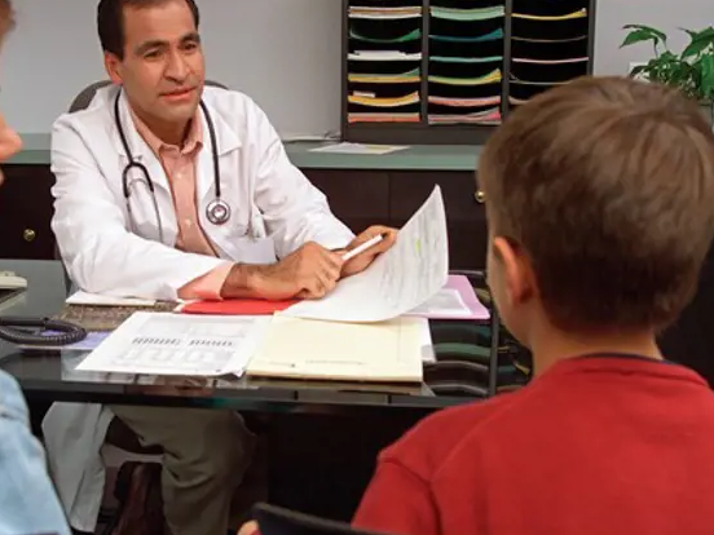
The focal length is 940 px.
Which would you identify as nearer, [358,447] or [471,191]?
[358,447]

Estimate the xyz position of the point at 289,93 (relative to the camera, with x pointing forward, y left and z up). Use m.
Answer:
(3.06, 0.22, 0.57)

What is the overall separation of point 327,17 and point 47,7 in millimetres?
930

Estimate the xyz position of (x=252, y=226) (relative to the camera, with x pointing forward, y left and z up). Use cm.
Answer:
(204, 23, 9)

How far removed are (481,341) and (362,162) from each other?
4.58 ft

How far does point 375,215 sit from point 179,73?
93 centimetres

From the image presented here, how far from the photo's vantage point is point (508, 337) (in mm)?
1298

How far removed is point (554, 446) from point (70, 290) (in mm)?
1077

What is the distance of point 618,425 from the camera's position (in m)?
0.68

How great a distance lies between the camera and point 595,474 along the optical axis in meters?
0.66

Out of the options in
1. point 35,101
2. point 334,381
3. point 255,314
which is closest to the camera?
point 334,381

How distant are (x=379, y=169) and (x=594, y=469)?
6.61ft

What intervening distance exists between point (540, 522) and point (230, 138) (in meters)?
1.49

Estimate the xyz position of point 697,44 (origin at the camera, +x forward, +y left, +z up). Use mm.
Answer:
(2630, -939, 615)

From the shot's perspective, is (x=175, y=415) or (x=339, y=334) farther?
(x=175, y=415)

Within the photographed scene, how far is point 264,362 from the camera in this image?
1.14 metres

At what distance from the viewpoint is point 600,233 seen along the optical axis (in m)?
0.74

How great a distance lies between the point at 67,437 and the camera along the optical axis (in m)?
1.74

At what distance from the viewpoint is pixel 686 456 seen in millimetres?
671

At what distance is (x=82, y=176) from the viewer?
180cm

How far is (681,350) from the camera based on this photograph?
2.70 meters

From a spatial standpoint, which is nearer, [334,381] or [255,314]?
[334,381]

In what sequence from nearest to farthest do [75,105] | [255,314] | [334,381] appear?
[334,381], [255,314], [75,105]
